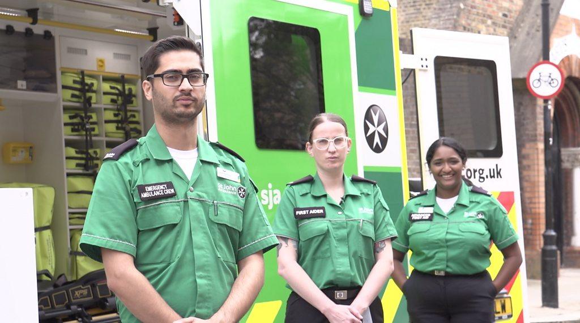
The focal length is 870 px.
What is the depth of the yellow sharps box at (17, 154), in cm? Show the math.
Opposite edges: (1, 152), (34, 152)
True size ≈ 26.5 cm
Size in pixels = 34 - 1 = 33 px
Depth = focal length × true size / size in pixels = 870 × 26.5 / 33 = 698.6 cm
